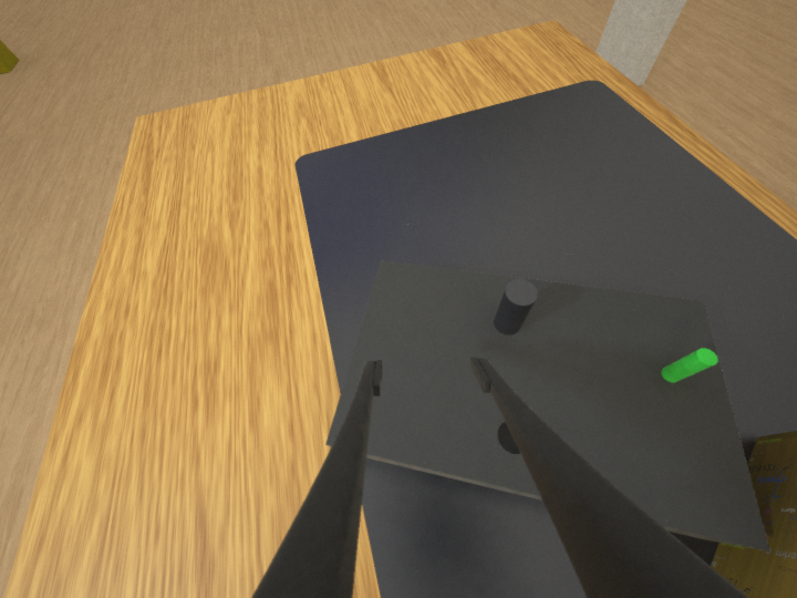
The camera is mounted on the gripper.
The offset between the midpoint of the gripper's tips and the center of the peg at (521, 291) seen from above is 7cm.
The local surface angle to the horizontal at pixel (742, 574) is 90°.
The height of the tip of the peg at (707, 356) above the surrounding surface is 3cm.
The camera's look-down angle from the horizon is 59°.
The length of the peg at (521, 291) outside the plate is 4cm.
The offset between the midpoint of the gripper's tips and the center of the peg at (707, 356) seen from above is 13cm.
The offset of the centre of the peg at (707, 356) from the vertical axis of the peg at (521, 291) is 9cm.
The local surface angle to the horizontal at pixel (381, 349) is 0°.
